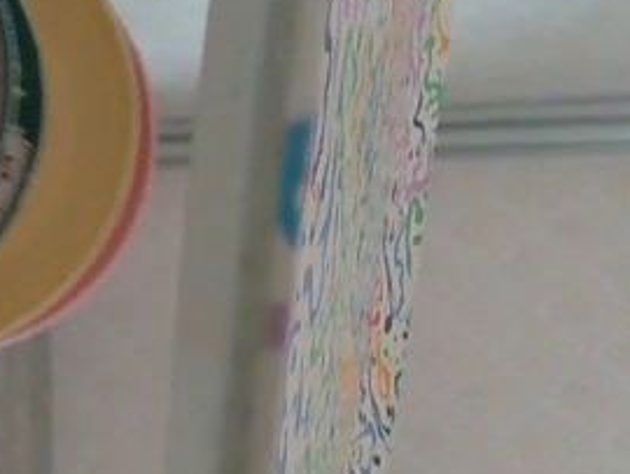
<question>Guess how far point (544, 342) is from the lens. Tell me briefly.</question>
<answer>Point (544, 342) sits 0.74 m from the camera.</answer>
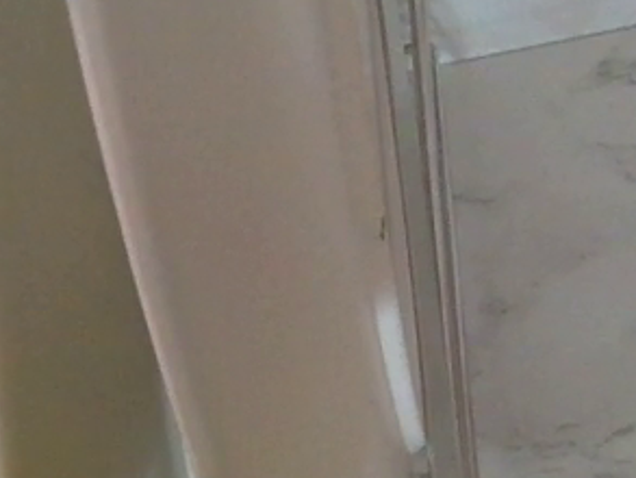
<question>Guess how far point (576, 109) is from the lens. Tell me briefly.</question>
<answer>Point (576, 109) sits 0.31 m from the camera.</answer>
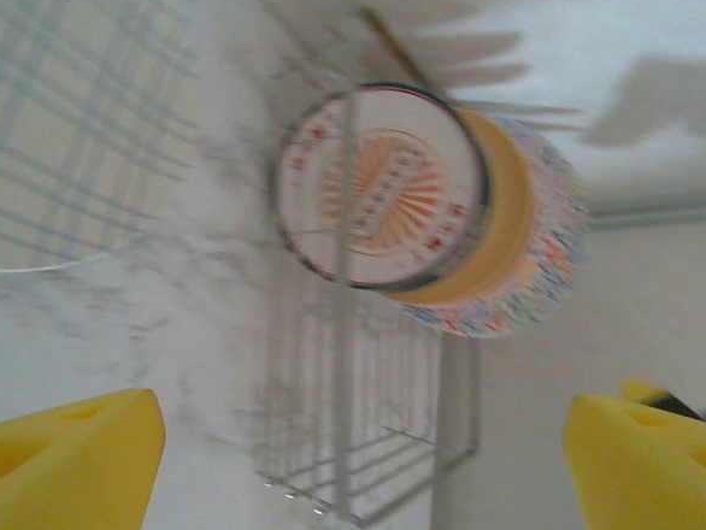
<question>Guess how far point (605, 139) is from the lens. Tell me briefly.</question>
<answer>Point (605, 139) sits 0.58 m from the camera.</answer>
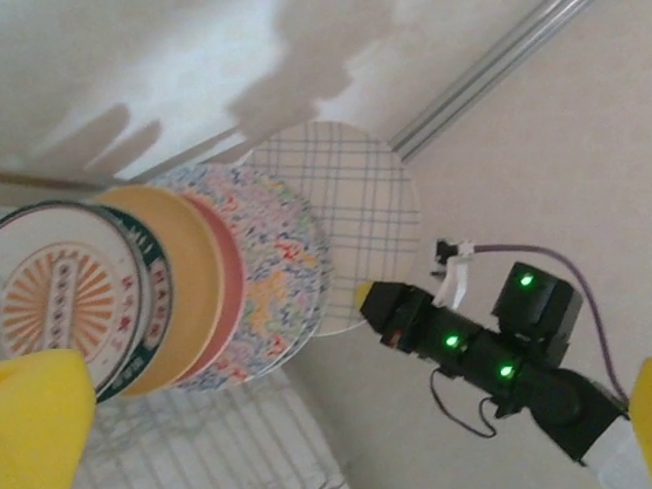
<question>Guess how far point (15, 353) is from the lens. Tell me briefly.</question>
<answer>Point (15, 353) sits 0.46 m from the camera.</answer>
